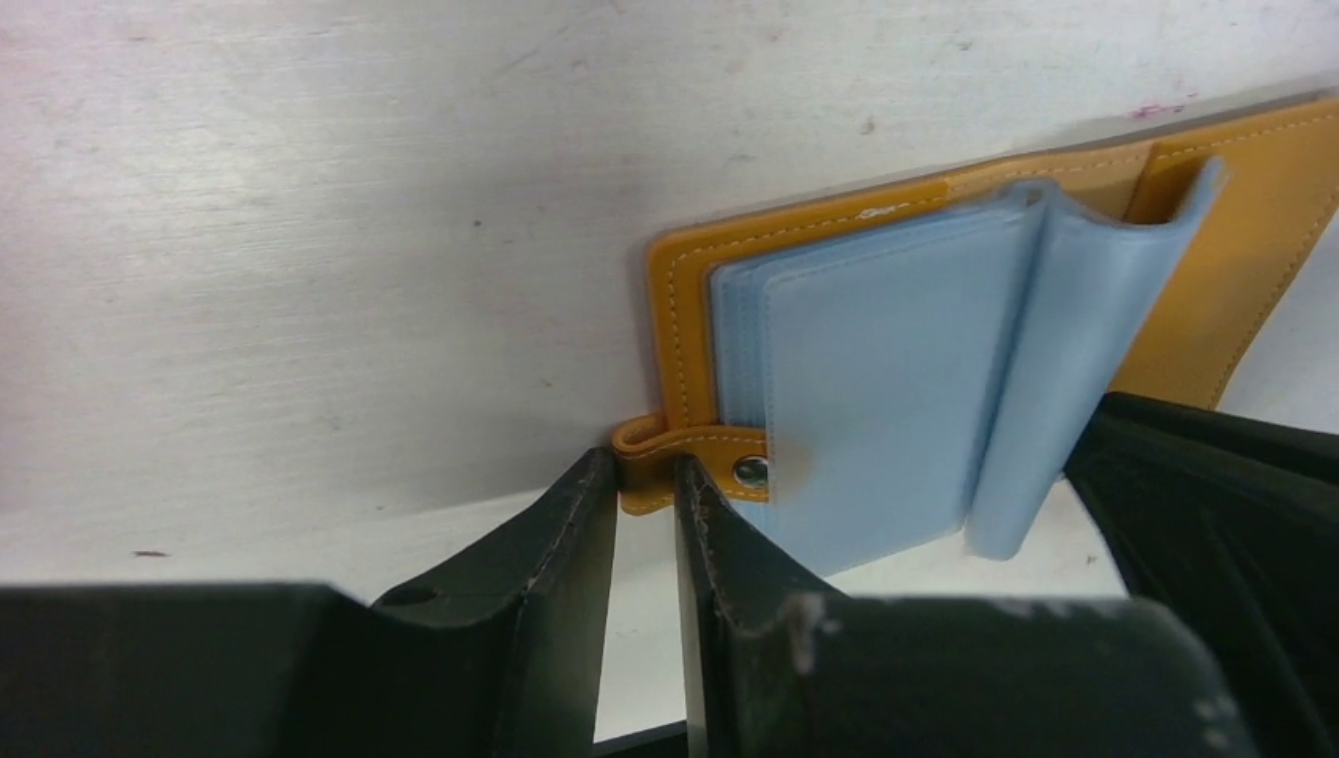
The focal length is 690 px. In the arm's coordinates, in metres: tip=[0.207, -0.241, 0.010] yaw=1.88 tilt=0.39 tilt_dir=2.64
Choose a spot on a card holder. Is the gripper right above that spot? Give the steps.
Card holder: at (1276, 146)
Going straight down, the gripper lands at: (642, 465)
Offset right in the image ≈ 0.141 m
Offset up in the image ≈ 0.059 m
Image right, in the arm's axes = (cos(yaw), sin(yaw)) = (cos(1.88), sin(1.88)) = (-0.304, 0.953)
Image up, in the arm's axes = (-sin(yaw), cos(yaw)) = (-0.953, -0.304)
Move = offset right × image right + offset up × image up = 0.141 × (-0.304, 0.953) + 0.059 × (-0.953, -0.304) = (-0.099, 0.116) m
Target = tip + move = (0.207, -0.241) + (-0.099, 0.116) = (0.108, -0.125) m
Length of the move = √((-0.099)² + 0.116²) = 0.153 m
Lined up (within 0.02 m)? 0.153 ≥ 0.02, so no
